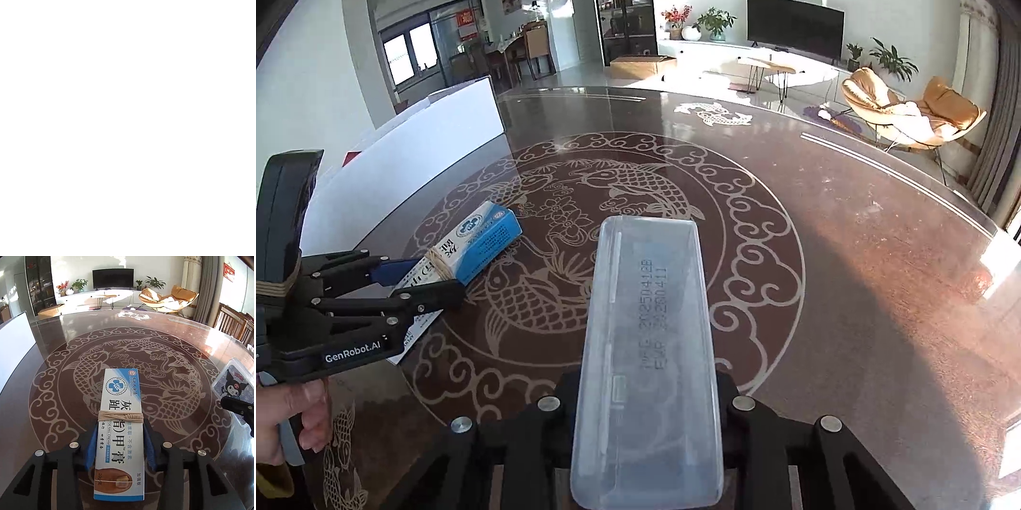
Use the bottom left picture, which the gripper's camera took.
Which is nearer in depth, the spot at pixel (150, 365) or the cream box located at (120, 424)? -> I'd say the cream box located at (120, 424).
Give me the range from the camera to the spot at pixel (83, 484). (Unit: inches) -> The camera is 3.1 in from the spot at pixel (83, 484).
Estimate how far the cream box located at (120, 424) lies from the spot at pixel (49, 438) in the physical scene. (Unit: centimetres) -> That's roughly 8.7 cm.
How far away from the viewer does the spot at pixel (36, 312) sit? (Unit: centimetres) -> Looks like 209.2 cm.
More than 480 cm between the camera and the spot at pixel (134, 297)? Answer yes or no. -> No.
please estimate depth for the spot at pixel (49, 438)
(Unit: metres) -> It's 0.106 m away.
